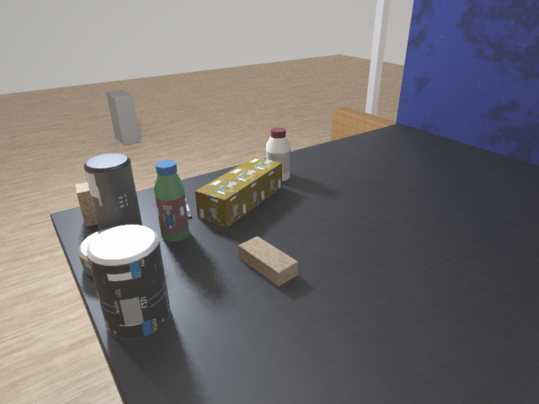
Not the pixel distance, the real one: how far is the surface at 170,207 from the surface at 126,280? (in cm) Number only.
20.0

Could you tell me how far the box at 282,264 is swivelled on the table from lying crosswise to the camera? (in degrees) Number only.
48

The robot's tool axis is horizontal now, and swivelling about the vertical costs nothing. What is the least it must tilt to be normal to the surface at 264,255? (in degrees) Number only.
90

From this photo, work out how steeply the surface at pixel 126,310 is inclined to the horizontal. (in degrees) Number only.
90

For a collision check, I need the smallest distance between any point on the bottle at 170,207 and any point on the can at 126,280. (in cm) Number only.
12.6

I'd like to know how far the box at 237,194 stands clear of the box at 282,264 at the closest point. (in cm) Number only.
7.9

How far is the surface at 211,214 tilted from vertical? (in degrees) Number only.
0

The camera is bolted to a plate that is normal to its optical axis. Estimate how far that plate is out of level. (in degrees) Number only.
62

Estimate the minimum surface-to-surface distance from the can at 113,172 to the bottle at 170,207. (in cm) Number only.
3.6

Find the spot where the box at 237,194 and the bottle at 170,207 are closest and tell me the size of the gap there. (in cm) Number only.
3.5

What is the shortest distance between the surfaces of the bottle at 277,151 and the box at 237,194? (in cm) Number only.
1.7

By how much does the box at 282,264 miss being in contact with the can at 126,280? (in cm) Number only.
12.5

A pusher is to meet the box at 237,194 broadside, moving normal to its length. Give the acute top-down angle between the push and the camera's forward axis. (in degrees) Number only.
58

